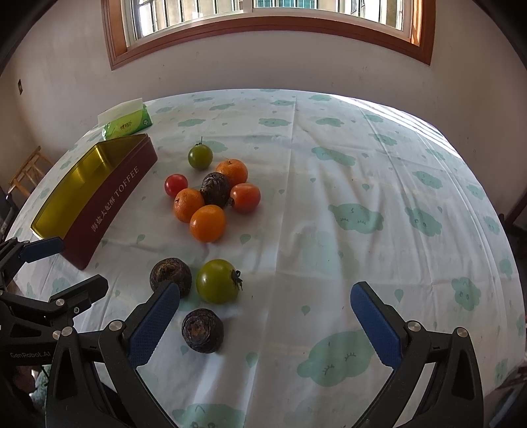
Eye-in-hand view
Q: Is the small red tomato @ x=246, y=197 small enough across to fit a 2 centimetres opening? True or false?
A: false
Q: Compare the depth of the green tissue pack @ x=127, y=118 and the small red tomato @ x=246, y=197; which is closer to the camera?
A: the small red tomato
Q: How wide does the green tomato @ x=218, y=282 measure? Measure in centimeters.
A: 3.4 centimetres
